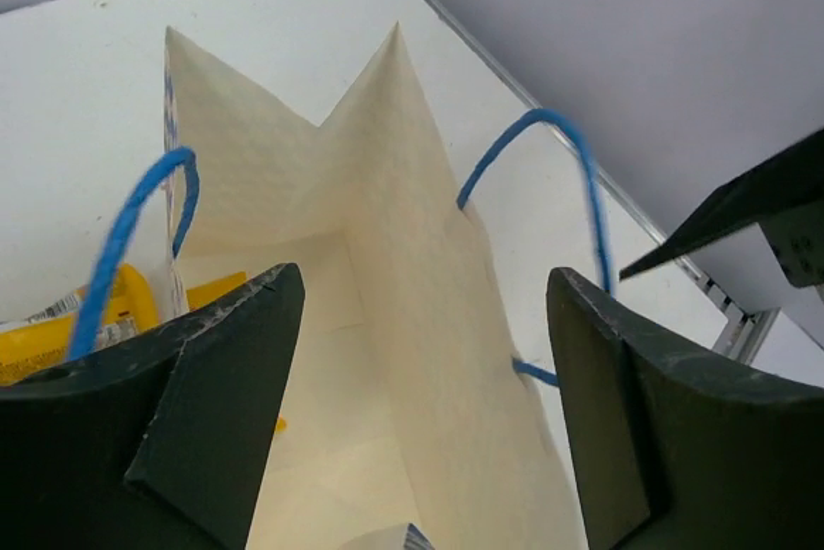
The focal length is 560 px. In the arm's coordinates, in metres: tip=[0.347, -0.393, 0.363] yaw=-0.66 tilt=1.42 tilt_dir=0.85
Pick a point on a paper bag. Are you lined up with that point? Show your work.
Paper bag: pixel (416, 426)
Spot straight below the gripper: (274, 442)
Gap right in the image ≈ 0.092 m
Gap up in the image ≈ 0.008 m
Image right, in the arm's axes = (cos(yaw), sin(yaw)) = (cos(-0.66), sin(-0.66)) = (0.790, -0.613)
Image up, in the arm's axes = (-sin(yaw), cos(yaw)) = (0.613, 0.790)
Move = gap right × image right + gap up × image up = 0.092 × (0.790, -0.613) + 0.008 × (0.613, 0.790) = (0.078, -0.050) m
New position = tip + move = (0.347, -0.393) + (0.078, -0.050) = (0.425, -0.443) m
Length of the move = √(0.078² + (-0.050)²) = 0.093 m
Lined up (within 0.02 m)? 0.093 ≥ 0.02, so no
